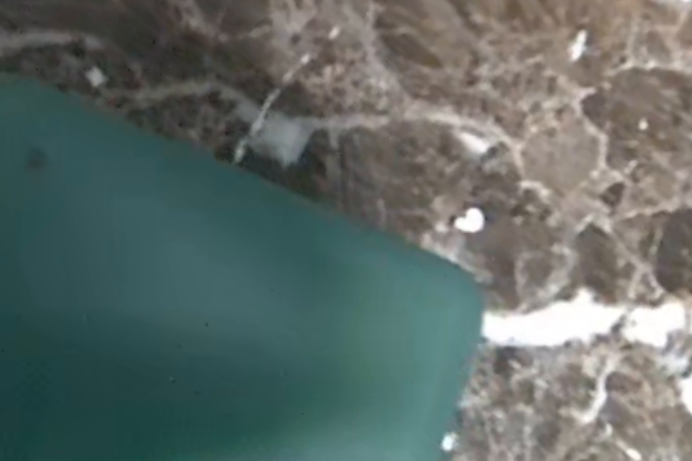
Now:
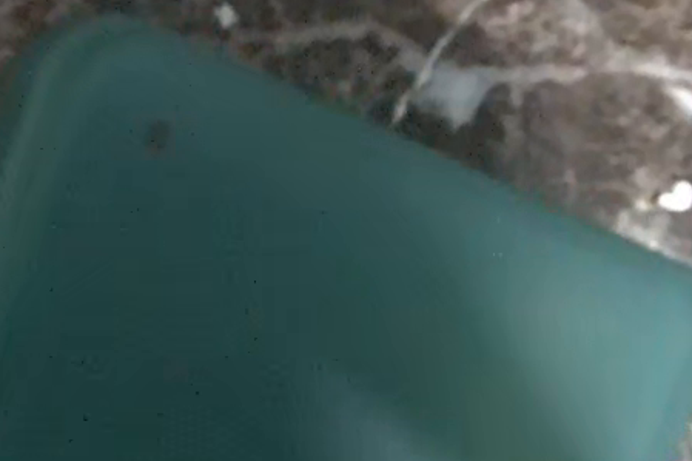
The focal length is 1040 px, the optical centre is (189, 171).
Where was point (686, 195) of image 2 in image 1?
[477, 218]
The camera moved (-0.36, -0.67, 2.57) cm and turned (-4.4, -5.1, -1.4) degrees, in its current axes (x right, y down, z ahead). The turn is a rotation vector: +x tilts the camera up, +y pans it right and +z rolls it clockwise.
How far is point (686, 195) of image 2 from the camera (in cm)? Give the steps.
Match in image 1: (477, 218)
Lens distortion: small
With the camera's turn undone = (477, 218) rotated by (4.4, 5.1, 1.4) degrees = (579, 147)
Disparity in x = 579 - 686 = -107 px
Pixels from centre = 579 - 189 = 390 px
Depth = (focal length * move right - pixels from centre * move ahead) / disparity = (1040 * (-0.36) - 390 * 2.57) / (-107) = (-374.4 - 1002.3) / (-107) = -1376.7 / (-107) = 12.9 cm
